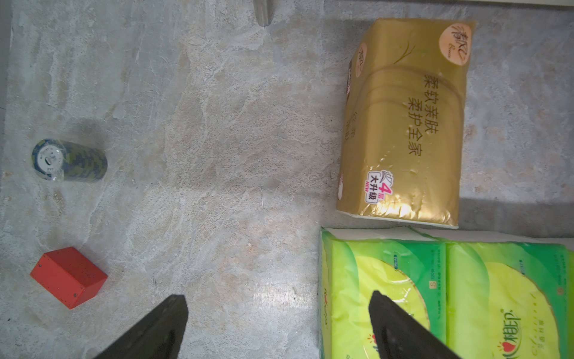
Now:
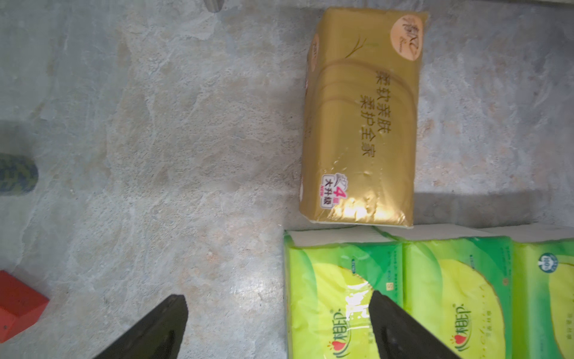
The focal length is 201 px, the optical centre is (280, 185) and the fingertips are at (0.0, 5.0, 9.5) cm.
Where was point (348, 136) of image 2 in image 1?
[395, 135]
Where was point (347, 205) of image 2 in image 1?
[392, 201]
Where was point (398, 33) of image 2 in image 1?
[447, 40]
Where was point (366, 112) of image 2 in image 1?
[414, 113]
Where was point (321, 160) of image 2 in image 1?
[367, 158]
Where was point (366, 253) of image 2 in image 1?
[408, 250]
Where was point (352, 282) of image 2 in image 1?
[394, 277]
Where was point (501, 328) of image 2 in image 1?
[555, 340]
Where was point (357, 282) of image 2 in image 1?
[399, 277]
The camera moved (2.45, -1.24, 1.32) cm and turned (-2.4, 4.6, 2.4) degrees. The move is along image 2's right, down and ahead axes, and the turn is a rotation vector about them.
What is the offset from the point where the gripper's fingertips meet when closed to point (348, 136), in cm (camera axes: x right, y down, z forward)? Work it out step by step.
Same point in image 1: (395, 135)
Lens distortion: small
Corrected for the turn = (395, 135) rotated by (2.4, -4.6, -2.4) degrees = (373, 124)
Disparity in x = 373 − 348 = 25 px
Pixels from centre = 373 − 280 = 93 px
Depth = (focal length × move right − pixels from centre × move ahead) ÷ disparity = (201 × 2.45 − 93 × 1.32) ÷ 25 = (492.45 − 122.76) ÷ 25 = 369.69 ÷ 25 = 14.8 cm
Right of the camera ≈ 5.0 cm
Down from the camera ≈ -3.4 cm
Offset = (right, down, depth) − fingertips = (5.0, -3.4, 14.8) − (0.0, 5.0, 9.5) = (5.0, -8.4, 5.3) cm
Is that point where the fingertips would close? no
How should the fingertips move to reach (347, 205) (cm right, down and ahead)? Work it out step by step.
Same point in image 1: (392, 201)
Lens distortion: small
Corrected for the turn = (392, 201) rotated by (2.4, -4.6, -2.4) degrees = (372, 188)
Disparity in x = 372 − 347 = 25 px
Pixels from centre = 372 − 280 = 92 px
Depth = (focal length × move right − pixels from centre × move ahead) ÷ disparity = (201 × 2.45 − 92 × 1.32) ÷ 25 = (492.45 − 121.44) ÷ 25 = 371.01 ÷ 25 = 14.8 cm
Right of the camera = (x − centre x) × depth ÷ focal length = (347 − 280) × 14.8 ÷ 201 = 4.9 cm
Down from the camera = (y − centre y) × depth ÷ focal length = (205 − 185) × 14.8 ÷ 201 = 1.5 cm
Offset = (right, down, depth) − fingertips = (4.9, 1.5, 14.8) − (0.0, 5.0, 9.5) = (4.9, -3.5, 5.3) cm
Is that point where the fingertips would close? no
